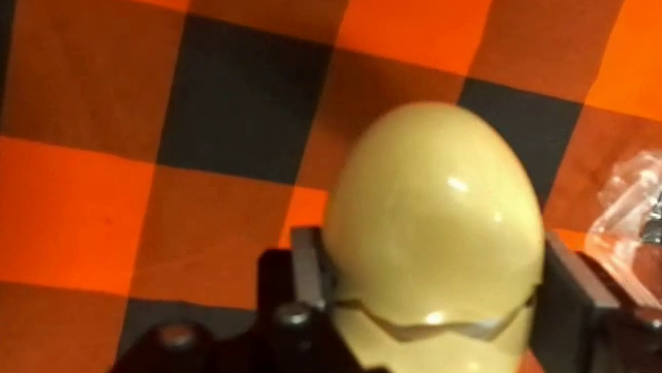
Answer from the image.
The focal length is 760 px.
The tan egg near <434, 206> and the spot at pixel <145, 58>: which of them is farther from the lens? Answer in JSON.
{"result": "spot at pixel <145, 58>"}
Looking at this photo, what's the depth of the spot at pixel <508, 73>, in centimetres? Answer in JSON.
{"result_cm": 22.1}
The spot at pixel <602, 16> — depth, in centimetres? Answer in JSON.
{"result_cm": 22.3}
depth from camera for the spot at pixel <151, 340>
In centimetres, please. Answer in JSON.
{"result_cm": 11.6}
